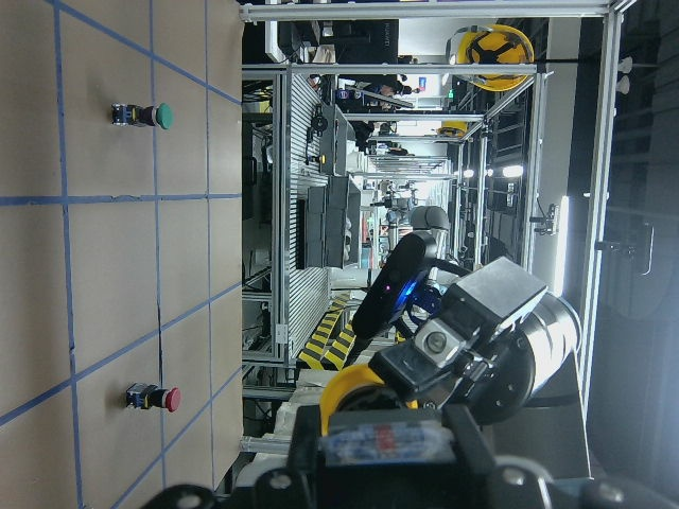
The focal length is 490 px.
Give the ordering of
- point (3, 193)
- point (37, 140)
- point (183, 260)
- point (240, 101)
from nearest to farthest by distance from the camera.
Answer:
point (3, 193)
point (37, 140)
point (183, 260)
point (240, 101)

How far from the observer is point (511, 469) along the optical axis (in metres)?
0.113

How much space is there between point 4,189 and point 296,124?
140.3 cm

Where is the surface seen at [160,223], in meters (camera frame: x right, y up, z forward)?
(-0.329, 0.055, 0.880)

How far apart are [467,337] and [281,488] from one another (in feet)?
0.481

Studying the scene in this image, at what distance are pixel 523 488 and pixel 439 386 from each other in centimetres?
12.5

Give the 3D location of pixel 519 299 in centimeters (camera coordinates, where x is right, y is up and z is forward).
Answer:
(9.0, -2.4, 25.2)

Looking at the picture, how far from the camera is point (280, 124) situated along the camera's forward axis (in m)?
1.749

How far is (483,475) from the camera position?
11.5 cm

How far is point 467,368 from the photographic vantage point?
233 mm

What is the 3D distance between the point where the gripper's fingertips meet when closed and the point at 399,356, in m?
0.066

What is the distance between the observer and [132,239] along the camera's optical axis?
0.786m

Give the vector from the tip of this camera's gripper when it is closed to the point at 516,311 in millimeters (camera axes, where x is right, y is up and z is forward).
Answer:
(74, 30, 85)

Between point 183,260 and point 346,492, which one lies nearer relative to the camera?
point 346,492

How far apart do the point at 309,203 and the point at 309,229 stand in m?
0.113

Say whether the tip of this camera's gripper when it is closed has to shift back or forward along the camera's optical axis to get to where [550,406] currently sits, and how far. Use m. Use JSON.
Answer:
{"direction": "forward", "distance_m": 0.223}

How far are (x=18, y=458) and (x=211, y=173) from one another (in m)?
0.685

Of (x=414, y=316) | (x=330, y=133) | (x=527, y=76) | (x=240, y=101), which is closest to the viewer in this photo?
(x=414, y=316)

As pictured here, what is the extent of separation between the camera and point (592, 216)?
1239 millimetres

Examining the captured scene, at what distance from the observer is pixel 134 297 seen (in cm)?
80.2

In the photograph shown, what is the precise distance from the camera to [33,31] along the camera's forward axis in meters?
0.557

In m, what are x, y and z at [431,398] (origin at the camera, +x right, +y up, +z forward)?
(0.041, -0.069, 0.234)

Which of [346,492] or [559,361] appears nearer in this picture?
[346,492]

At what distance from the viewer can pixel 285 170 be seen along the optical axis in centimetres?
179.0

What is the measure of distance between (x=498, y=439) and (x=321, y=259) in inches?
69.70

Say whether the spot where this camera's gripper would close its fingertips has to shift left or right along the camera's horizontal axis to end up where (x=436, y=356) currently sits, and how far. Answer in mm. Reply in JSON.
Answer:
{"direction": "right", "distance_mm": 30}

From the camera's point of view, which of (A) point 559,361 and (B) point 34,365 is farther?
(B) point 34,365
